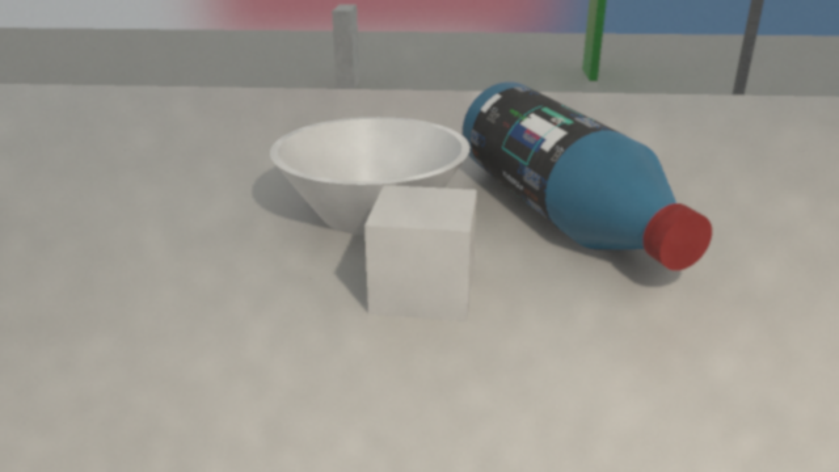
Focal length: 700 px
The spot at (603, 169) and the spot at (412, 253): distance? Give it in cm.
approximately 11.3 cm
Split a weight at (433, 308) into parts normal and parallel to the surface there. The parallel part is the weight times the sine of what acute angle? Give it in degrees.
approximately 90°
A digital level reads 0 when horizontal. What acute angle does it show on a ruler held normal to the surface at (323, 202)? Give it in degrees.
approximately 33°
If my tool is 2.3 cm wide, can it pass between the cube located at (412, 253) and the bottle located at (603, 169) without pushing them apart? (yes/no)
yes
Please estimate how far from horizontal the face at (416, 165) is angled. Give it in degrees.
approximately 57°
